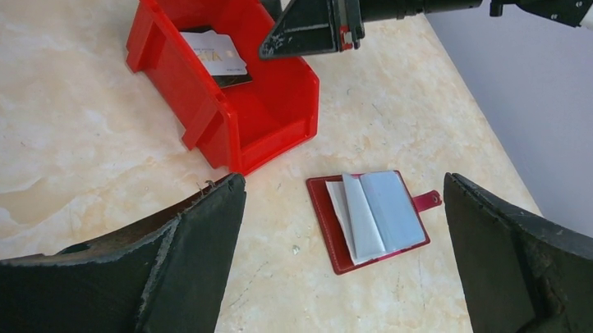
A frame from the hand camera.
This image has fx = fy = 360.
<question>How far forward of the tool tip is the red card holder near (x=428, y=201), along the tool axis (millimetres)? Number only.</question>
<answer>168</answer>
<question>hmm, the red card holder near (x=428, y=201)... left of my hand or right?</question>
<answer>right</answer>
